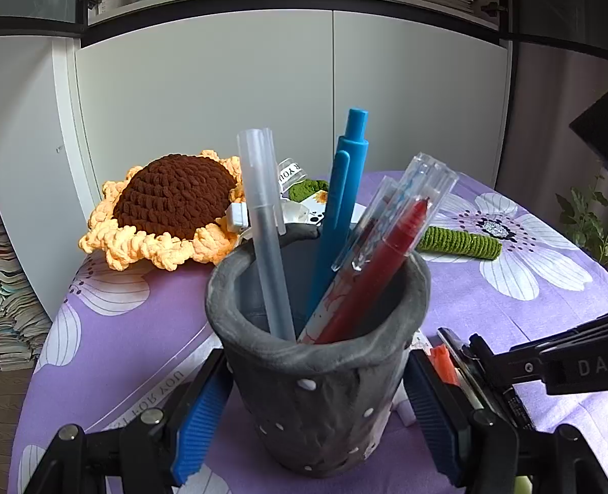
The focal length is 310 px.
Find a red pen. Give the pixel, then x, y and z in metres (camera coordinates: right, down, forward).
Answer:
(371, 273), at (0.021, 0.008, 0.095)

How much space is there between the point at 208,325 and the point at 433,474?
17.4cm

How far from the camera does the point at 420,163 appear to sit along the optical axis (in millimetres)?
88

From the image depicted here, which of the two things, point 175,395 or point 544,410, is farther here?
point 544,410

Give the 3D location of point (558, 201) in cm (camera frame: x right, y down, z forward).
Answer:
(55.9, -11.8, 51.5)

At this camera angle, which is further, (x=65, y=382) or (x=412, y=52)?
(x=412, y=52)

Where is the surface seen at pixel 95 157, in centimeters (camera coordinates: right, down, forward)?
(-42.7, -19.3, 51.5)

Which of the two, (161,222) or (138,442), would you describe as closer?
(138,442)

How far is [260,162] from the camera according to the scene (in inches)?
3.44

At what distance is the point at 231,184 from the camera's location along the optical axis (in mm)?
308

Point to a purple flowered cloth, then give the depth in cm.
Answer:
(498, 289), 22.9 cm

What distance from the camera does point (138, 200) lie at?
25.2cm

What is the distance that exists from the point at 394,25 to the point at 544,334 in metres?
0.655

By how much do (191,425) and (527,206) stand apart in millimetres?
981

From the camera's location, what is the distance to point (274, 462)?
0.124 meters

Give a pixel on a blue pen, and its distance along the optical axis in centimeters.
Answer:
(340, 207), 10.2 centimeters

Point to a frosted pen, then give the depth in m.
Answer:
(264, 228), 0.094 m

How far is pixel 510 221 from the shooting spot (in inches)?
13.22

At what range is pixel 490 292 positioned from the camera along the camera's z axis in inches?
8.95

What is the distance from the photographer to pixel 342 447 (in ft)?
0.319

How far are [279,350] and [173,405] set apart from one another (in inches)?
1.56

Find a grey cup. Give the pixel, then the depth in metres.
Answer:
(320, 375), 0.070 metres
